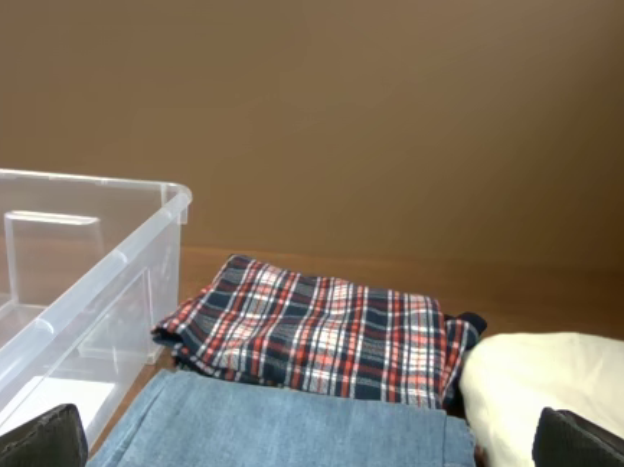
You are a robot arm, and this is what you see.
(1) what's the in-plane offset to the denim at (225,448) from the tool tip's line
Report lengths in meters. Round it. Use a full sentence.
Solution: Getting the TCP in line with the denim at (225,448) takes 0.06 m to the left and 0.15 m down.
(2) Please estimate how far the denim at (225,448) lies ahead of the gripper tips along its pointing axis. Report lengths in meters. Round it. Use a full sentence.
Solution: In the gripper's forward direction, the gap from the tips to the denim at (225,448) measures 0.13 m.
